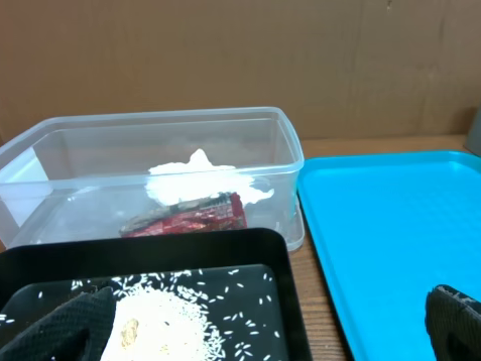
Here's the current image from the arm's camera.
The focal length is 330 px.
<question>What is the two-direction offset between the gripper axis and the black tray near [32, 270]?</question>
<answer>left: 22.9 cm, down: 14.0 cm</answer>
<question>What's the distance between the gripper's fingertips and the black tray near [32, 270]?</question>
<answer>around 31.8 cm</answer>
